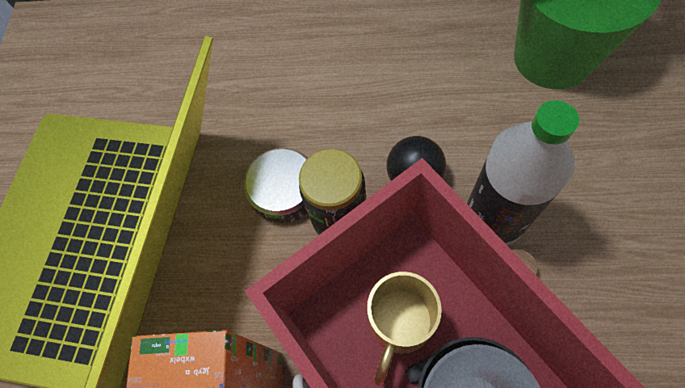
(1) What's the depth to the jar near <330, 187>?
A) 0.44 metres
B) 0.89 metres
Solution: A)
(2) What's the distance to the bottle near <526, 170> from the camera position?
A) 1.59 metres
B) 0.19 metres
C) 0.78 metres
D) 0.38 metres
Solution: D)
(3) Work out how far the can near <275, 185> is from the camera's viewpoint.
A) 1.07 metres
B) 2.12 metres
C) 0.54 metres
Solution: C)
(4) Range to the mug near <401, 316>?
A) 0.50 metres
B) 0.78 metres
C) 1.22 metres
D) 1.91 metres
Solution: A)
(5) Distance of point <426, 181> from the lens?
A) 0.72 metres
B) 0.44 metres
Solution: B)
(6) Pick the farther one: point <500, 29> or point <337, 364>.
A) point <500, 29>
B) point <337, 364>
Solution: A)
